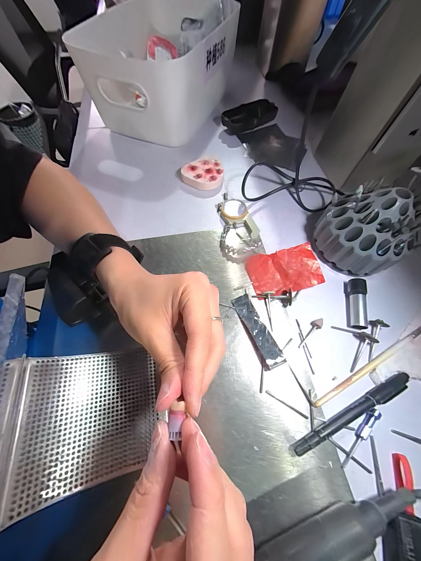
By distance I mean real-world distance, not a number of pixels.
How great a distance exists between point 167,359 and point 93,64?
418 millimetres

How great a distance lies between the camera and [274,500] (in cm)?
16.8

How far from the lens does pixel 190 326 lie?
138 mm

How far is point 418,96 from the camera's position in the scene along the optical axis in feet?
0.679

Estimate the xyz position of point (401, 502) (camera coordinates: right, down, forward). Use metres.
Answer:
(0.150, 0.174, 0.155)

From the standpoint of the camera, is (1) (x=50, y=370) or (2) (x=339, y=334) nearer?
(1) (x=50, y=370)

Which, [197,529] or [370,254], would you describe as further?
[370,254]

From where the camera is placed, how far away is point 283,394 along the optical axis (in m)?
0.202

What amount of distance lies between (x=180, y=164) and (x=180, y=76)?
0.366ft

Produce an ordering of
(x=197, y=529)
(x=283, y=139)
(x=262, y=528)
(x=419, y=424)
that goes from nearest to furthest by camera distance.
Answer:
(x=197, y=529)
(x=262, y=528)
(x=419, y=424)
(x=283, y=139)

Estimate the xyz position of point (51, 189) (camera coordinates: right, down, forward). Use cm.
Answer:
(-18.3, -10.5, 22.6)

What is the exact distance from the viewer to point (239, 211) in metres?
0.295

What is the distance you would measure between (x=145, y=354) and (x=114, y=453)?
0.081 metres

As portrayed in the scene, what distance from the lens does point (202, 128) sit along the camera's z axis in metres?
0.380

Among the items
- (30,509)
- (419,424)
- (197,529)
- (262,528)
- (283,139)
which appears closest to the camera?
(197,529)

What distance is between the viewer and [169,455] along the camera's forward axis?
0.109 meters

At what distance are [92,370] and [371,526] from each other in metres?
0.254

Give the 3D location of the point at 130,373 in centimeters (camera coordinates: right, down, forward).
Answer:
(-8.0, 9.3, 19.8)

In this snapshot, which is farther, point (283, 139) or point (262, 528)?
point (283, 139)

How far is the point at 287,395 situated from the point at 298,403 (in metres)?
0.013

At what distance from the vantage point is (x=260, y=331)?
22.2 cm

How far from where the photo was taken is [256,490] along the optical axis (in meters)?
0.171

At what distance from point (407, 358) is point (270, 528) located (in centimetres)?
21.1
